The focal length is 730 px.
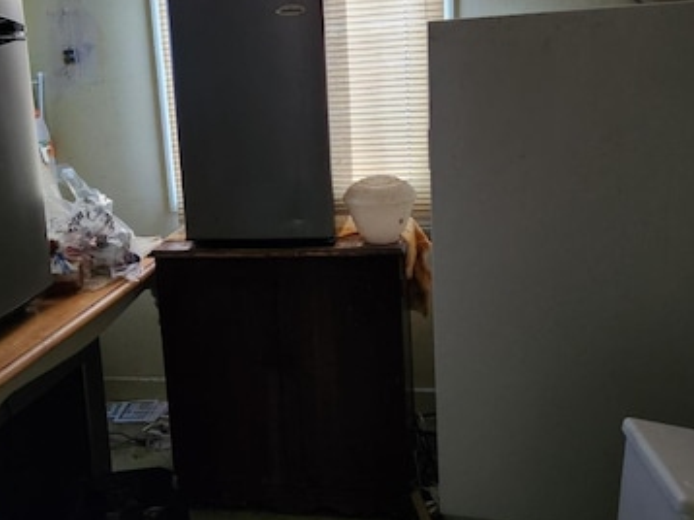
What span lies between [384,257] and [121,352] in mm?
1395

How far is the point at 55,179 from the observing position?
2.54 meters

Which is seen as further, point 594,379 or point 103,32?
point 103,32

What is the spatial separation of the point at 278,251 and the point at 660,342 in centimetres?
100

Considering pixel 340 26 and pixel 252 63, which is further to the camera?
pixel 340 26

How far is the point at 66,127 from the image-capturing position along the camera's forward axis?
2.74 metres

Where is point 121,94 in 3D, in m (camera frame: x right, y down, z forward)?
(-0.86, -0.63, 2.68)

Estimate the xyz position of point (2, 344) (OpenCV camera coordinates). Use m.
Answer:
(-0.75, 0.18, 1.54)

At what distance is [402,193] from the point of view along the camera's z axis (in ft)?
6.88

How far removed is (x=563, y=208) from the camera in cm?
187

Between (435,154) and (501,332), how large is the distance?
1.61ft

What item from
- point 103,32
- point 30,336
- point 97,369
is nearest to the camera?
point 30,336

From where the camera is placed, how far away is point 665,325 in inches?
74.9

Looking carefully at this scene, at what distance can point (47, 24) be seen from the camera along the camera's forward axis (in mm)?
2647

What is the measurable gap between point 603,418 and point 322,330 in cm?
75

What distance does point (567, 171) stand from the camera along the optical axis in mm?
1847

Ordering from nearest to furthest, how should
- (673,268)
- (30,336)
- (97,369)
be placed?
(30,336) < (673,268) < (97,369)

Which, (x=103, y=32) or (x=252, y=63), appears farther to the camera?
(x=103, y=32)

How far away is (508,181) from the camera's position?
188 cm

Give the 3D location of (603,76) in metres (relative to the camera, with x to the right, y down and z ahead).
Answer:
(0.60, -0.43, 1.78)

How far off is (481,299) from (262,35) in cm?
91

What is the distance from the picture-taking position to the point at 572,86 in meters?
1.79

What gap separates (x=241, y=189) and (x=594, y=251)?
940 mm
